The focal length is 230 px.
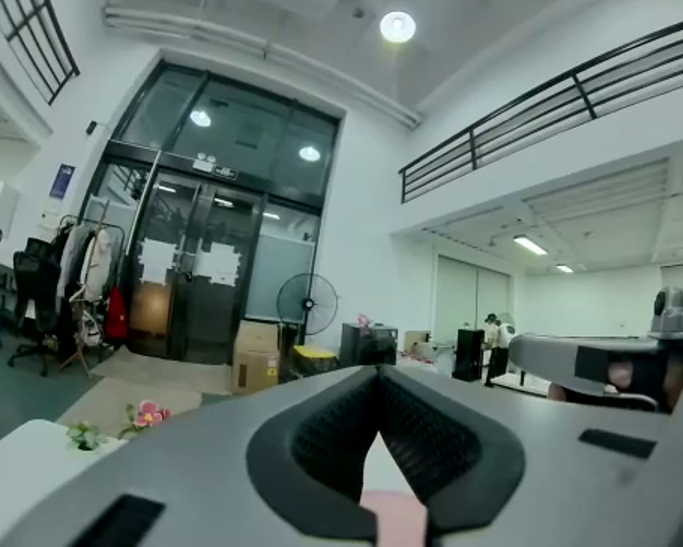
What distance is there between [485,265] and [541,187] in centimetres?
423.1

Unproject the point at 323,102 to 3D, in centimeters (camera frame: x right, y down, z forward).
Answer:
(-47.0, -344.2, 396.8)

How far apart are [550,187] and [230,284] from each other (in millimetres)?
4507

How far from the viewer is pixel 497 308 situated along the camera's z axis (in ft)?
19.08

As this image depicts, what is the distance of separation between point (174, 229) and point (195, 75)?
10.153 feet

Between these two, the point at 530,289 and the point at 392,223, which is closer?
the point at 392,223

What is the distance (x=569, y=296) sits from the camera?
4997 millimetres

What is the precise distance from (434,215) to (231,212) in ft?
10.64

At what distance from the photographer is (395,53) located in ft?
11.07

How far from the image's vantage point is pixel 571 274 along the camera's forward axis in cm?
500.5

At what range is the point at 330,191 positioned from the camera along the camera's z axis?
394.0 cm

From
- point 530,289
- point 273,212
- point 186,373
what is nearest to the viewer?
point 186,373

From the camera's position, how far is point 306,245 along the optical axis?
13.135 ft

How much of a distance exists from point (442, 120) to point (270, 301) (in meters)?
4.65

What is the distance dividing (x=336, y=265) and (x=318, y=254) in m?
0.35

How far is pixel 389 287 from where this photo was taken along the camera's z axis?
4.28 meters

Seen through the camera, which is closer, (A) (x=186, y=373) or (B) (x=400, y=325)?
(A) (x=186, y=373)

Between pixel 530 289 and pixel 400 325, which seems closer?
pixel 400 325

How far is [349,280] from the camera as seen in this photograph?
3.96 metres

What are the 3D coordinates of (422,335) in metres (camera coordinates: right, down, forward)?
(1.657, 1.327, 4.499)

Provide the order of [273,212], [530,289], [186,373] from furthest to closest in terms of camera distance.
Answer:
[530,289]
[273,212]
[186,373]

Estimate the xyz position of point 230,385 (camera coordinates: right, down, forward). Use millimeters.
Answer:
(-1452, 1440, 2746)

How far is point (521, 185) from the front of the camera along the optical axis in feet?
6.57
